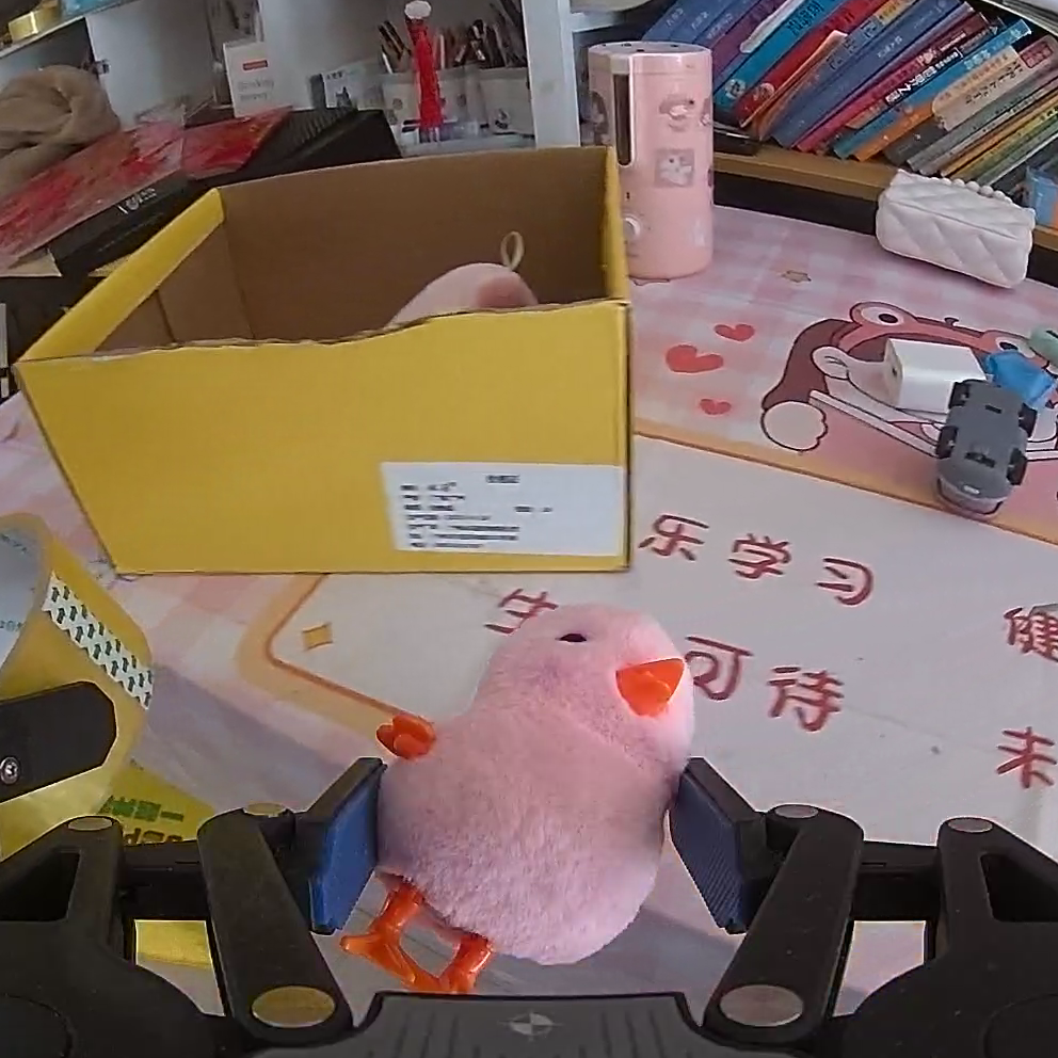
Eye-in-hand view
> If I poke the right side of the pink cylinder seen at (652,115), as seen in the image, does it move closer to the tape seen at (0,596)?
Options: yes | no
yes
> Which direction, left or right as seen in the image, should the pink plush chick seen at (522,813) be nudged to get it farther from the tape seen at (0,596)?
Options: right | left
right
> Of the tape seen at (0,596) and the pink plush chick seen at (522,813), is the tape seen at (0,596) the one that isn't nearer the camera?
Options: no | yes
yes
